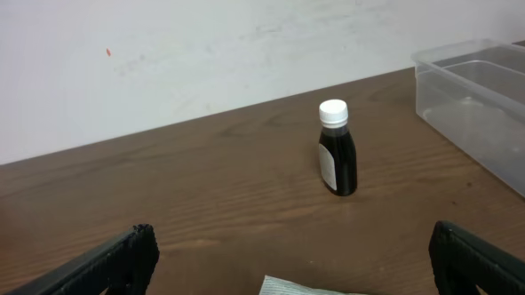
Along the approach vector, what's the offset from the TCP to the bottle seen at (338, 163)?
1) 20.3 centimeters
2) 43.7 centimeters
1
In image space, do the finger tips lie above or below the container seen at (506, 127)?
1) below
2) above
1
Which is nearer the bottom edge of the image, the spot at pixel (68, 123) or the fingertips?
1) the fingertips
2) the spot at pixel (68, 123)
1
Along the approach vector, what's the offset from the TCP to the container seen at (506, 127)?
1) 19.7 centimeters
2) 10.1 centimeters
1
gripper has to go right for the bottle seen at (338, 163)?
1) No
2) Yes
2
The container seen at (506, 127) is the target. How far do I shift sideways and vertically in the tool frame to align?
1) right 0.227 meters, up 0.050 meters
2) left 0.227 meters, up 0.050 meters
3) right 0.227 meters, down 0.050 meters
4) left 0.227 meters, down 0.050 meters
3
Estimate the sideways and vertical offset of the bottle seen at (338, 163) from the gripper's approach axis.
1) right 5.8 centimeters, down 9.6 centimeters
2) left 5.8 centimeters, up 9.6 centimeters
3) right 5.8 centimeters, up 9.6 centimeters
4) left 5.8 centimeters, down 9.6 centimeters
1
